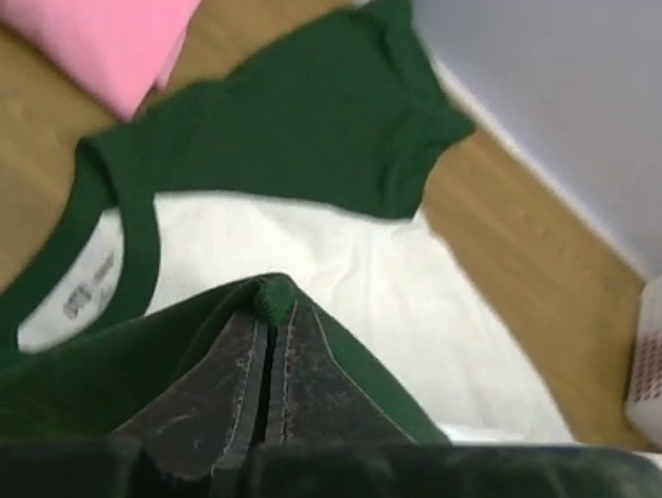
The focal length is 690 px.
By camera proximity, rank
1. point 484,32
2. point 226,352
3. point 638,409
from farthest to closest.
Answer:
point 638,409
point 484,32
point 226,352

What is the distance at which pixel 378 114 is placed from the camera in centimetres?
64.5

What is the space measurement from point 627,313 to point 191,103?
60.2 cm

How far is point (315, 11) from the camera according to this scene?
641 millimetres

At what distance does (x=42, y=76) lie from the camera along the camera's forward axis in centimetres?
45.7

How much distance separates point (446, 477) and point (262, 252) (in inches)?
19.75

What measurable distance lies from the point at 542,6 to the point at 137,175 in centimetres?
41.6

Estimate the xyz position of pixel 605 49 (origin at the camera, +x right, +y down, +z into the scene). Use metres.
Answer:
(0.264, -0.192, 0.663)

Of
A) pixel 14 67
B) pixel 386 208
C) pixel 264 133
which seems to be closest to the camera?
pixel 14 67

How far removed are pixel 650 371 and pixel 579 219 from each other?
19.2cm

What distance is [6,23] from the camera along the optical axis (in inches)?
17.72

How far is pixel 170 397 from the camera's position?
0.300 feet

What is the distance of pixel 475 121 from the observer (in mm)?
755

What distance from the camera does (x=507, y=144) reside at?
2.559 ft

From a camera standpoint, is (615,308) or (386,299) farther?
(615,308)

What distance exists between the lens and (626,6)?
61.8cm

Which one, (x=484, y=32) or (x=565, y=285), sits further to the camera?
(x=565, y=285)

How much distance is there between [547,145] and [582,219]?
0.360ft

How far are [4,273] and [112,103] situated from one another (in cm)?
14.0

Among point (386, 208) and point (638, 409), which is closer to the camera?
point (386, 208)

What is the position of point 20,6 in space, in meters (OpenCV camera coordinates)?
(-0.199, -0.156, 0.426)

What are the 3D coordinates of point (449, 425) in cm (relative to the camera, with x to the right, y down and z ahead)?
(10.3, 15.4, 60.1)

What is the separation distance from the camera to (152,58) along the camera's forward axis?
0.487 meters
